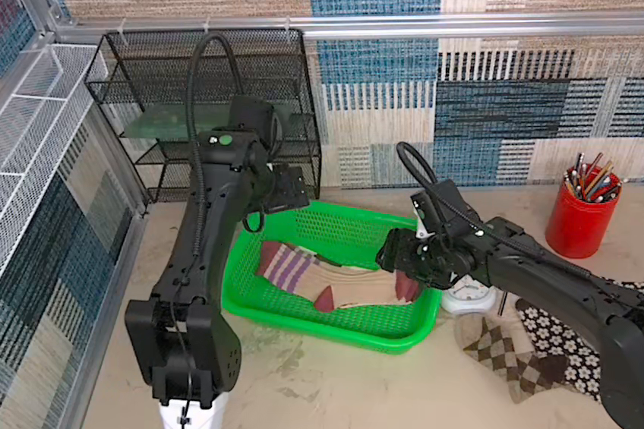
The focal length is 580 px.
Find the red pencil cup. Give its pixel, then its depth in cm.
(580, 216), 103.6 cm
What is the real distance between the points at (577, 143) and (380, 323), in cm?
56.2
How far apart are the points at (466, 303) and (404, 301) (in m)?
0.110
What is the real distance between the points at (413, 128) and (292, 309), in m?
0.432
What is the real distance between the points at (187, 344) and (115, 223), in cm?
70.5
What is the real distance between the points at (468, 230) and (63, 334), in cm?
72.2
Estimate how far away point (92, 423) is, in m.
0.931
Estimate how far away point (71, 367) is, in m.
1.007
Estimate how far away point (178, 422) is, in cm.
62.2
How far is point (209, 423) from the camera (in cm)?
62.7
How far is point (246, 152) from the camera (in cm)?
68.5
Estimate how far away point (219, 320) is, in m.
0.596
